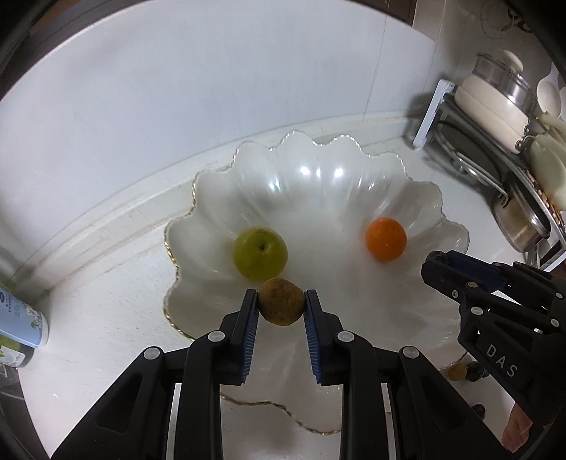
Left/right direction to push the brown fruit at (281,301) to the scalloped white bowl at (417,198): right.
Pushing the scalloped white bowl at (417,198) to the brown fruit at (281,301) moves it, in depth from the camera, closer
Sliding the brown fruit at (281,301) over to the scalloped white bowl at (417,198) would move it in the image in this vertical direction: up.
